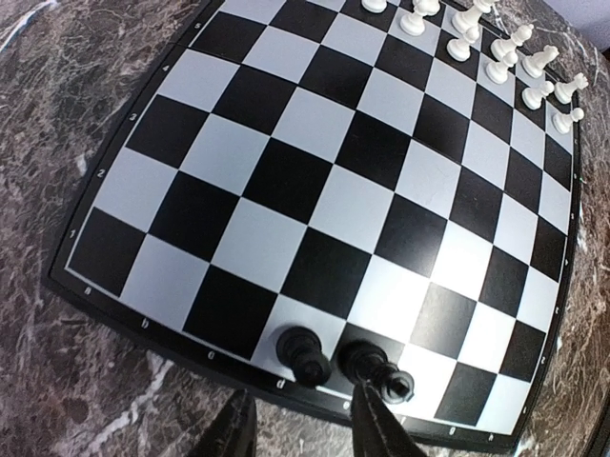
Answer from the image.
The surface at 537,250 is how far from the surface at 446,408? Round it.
Approximately 10 cm

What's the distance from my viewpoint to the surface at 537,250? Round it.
Approximately 16 cm

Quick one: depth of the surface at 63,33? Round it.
Approximately 16 cm

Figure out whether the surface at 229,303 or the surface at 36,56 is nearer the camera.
The surface at 229,303

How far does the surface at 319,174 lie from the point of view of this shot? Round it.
Approximately 15 cm

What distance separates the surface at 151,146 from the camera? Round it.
Approximately 14 cm

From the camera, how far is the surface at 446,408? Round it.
Approximately 13 cm

